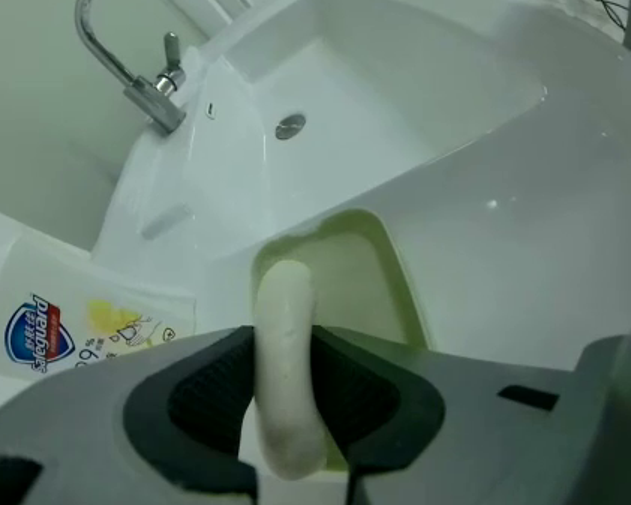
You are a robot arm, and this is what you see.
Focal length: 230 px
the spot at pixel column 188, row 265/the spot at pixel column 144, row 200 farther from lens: The spot at pixel column 144, row 200.
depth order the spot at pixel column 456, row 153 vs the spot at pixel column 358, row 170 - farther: The spot at pixel column 358, row 170.
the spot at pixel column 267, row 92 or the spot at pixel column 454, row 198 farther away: The spot at pixel column 267, row 92.
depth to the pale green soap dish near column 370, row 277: 0.116 m.
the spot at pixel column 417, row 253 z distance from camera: 0.115 m.
